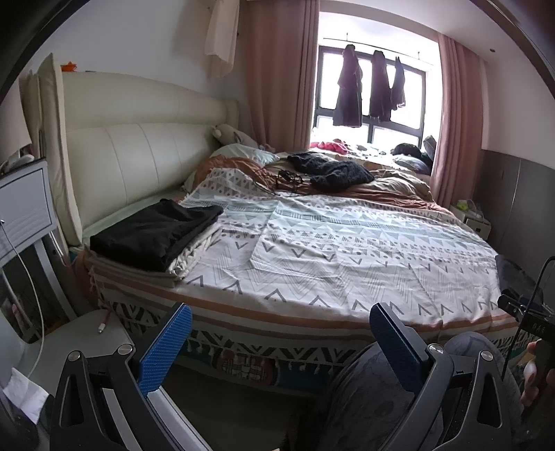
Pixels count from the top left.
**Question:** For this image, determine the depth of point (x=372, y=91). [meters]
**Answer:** 1.716 m

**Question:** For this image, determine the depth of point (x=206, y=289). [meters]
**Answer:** 0.381 m

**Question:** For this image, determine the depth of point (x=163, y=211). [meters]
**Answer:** 0.556 m

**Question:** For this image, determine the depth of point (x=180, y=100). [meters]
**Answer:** 0.978 m

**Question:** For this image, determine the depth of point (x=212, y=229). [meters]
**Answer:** 0.583 m

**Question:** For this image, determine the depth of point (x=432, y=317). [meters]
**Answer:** 0.345 m

